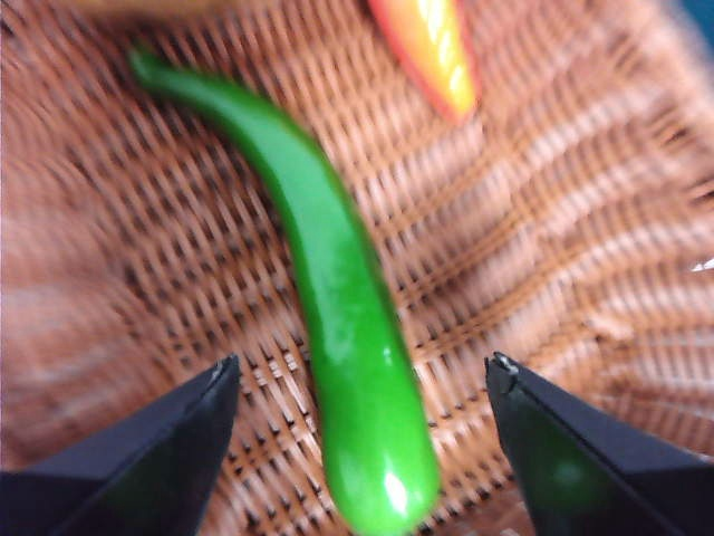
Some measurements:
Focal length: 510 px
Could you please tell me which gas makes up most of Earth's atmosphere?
Nitrogen
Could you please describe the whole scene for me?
A curved, glossy green pepper-like item lies on a brown, woven-looking surface, between two dark gripper fingers at the bottom of the view. Part of a shiny red and yellow item shows at the top, along with a blurry tan object near the top left. A bit of dark blue is visible in the top right corner.
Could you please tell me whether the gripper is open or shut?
The gripper is open, with a gap between its two fingers.
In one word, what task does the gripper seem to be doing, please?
Grasping
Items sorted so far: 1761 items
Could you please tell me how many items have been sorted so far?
So far, 1761 items have been sorted.
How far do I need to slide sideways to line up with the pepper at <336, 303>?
It comes to 0.8 centimetres to the left.
